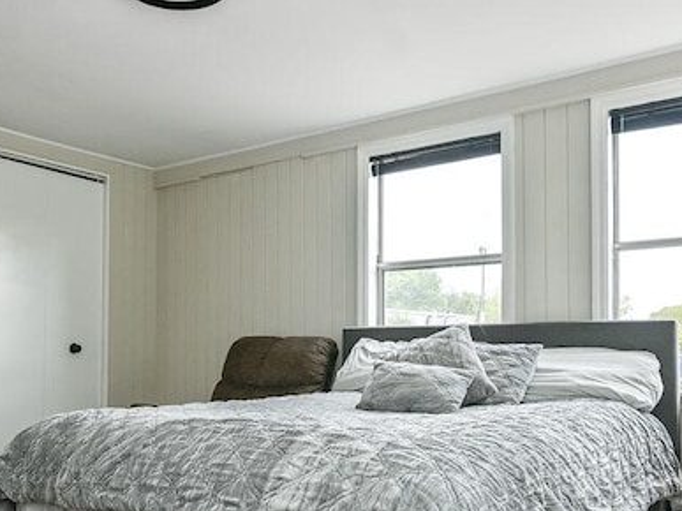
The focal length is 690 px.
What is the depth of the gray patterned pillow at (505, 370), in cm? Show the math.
Endpoints: (475, 349), (543, 349)
Physical size: about 29.0 cm
Apparent size = 543 - 475 = 68 px
Distance from the camera = focal length * physical size / apparent size = 690 * 29.0 / 68 = 294.3 cm
